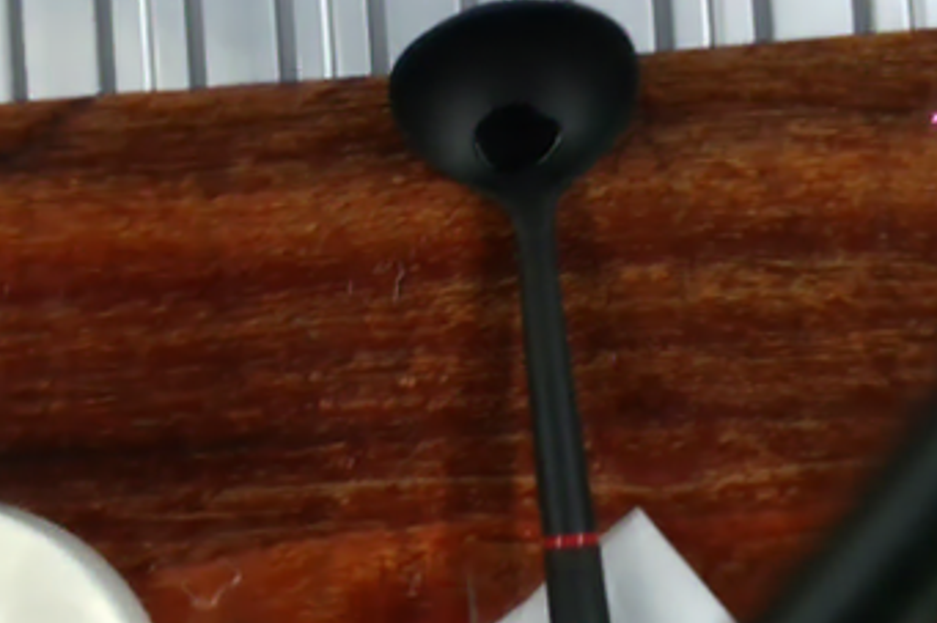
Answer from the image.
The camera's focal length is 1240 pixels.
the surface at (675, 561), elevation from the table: 27 mm
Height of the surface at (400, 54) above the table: 0 mm
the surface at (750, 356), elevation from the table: 0 mm
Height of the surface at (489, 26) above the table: 32 mm
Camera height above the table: 525 mm
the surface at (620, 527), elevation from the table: 23 mm
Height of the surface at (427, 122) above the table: 20 mm
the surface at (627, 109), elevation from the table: 22 mm
